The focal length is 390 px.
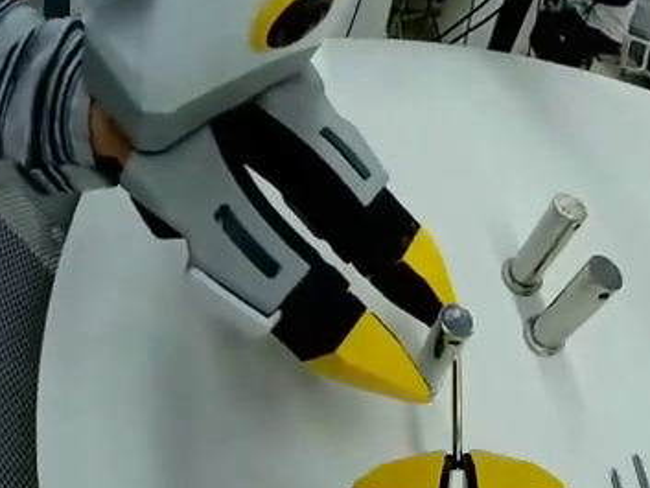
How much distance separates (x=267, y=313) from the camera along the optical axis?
0.378 ft

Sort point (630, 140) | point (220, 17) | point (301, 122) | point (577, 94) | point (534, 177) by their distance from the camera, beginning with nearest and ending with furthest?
point (220, 17) → point (301, 122) → point (534, 177) → point (630, 140) → point (577, 94)

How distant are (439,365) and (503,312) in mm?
80

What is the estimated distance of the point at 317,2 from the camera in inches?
3.41

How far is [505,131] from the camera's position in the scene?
31.1 centimetres

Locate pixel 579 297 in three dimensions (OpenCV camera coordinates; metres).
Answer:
(0.111, 0.023, 0.145)

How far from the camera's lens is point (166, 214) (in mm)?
108

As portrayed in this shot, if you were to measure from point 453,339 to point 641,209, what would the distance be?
0.908ft

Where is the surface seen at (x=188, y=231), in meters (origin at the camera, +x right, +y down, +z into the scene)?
(-0.040, -0.004, 0.109)

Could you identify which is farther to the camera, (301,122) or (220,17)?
(301,122)

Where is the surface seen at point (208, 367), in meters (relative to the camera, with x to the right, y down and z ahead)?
(-0.059, 0.057, 0.177)

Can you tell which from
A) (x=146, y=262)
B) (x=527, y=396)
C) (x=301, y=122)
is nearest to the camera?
(x=301, y=122)

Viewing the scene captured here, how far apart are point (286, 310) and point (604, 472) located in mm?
174

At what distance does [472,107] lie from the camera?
0.333m

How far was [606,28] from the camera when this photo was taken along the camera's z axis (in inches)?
59.31

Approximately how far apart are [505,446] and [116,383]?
0.194 meters

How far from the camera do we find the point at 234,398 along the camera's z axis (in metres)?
0.168

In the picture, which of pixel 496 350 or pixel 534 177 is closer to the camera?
pixel 496 350

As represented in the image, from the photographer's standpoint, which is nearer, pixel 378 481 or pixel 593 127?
pixel 378 481

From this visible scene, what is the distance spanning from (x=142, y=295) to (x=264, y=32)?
16.5 centimetres

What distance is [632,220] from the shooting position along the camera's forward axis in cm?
24.9

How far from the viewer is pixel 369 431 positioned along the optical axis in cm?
15.8

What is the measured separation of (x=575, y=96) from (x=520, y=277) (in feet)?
1.097
